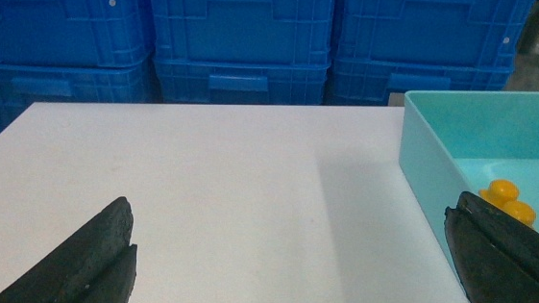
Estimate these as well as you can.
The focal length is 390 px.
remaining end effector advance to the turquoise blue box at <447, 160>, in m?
0.218 m
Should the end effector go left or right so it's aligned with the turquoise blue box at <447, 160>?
right
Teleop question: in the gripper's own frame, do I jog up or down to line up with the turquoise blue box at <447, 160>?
down
